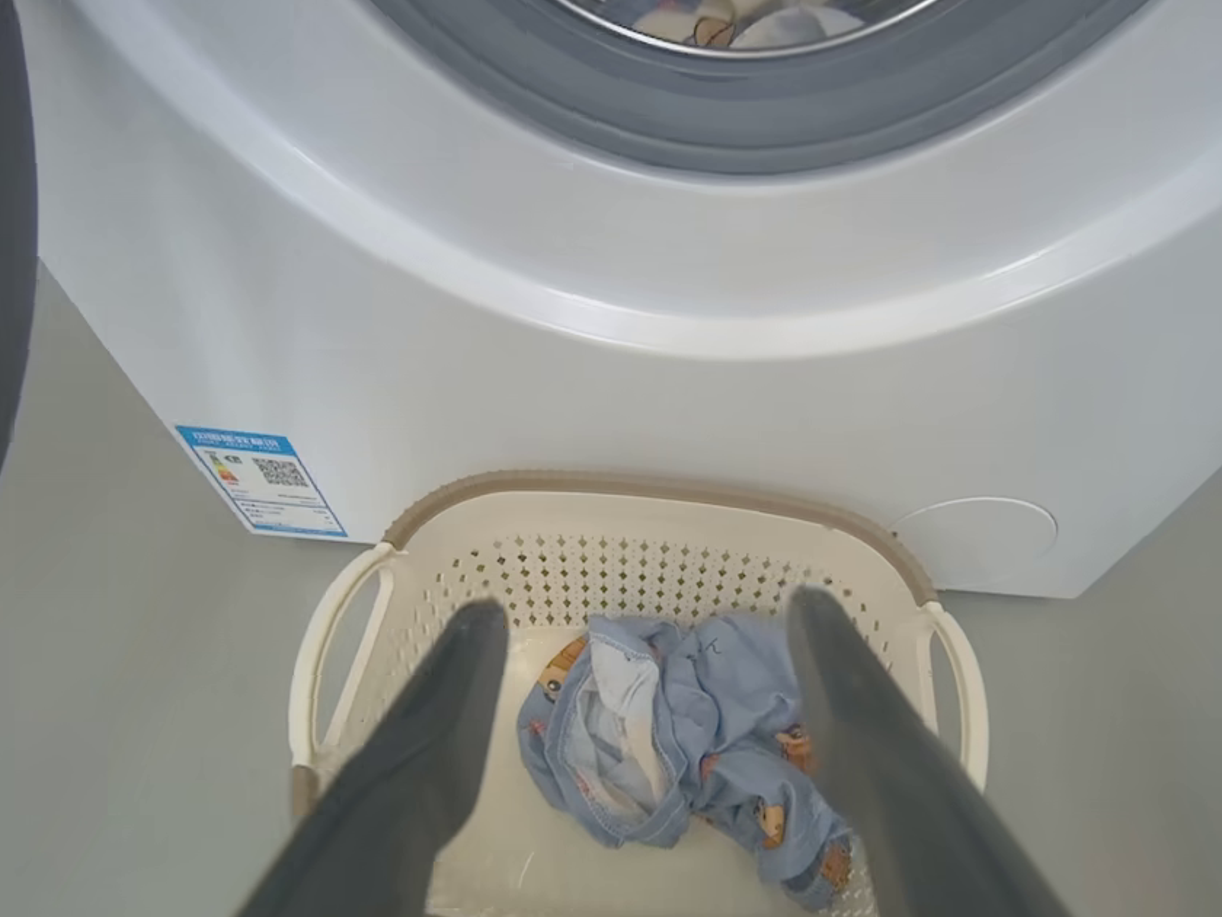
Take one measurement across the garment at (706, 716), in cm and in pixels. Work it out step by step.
Physical span ≈ 12.9 cm
Edge pixels: (667, 845), (738, 616)
Span in pixels = sqrt((738 - 667)^2 + (845 - 616)^2) = 240 px
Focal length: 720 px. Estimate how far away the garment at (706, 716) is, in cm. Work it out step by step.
Depth = focal length * physical span / span in pixels = 720 * 12.9 / 240 = 38.7 cm
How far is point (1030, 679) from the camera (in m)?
0.473
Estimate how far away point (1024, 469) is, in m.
0.377
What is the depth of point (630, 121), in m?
0.257
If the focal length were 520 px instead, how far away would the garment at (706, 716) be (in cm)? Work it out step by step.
Depth = focal length * physical span / span in pixels = 520 * 12.9 / 240 = 27.9 cm
